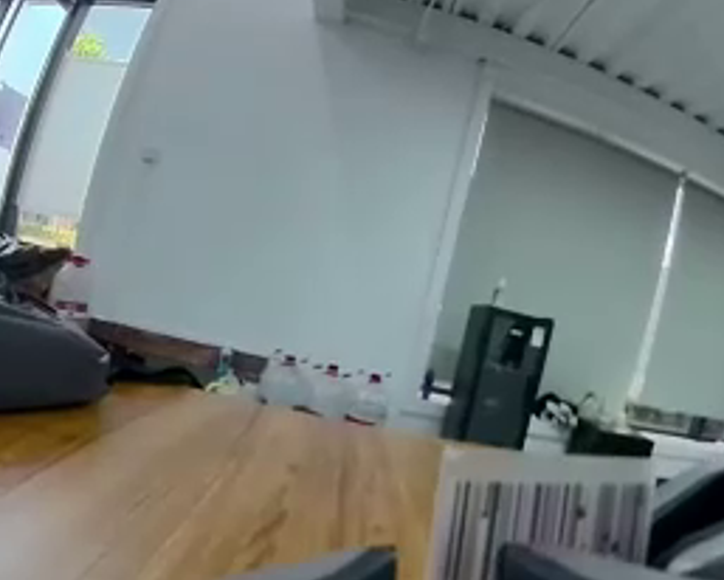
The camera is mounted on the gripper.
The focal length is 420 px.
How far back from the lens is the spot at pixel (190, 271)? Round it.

274 centimetres

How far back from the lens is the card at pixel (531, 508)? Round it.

12 centimetres

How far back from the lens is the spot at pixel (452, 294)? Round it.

281 centimetres

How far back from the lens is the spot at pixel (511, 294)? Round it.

282 centimetres

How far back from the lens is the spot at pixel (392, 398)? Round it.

270 centimetres

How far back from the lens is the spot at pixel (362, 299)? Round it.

273 centimetres

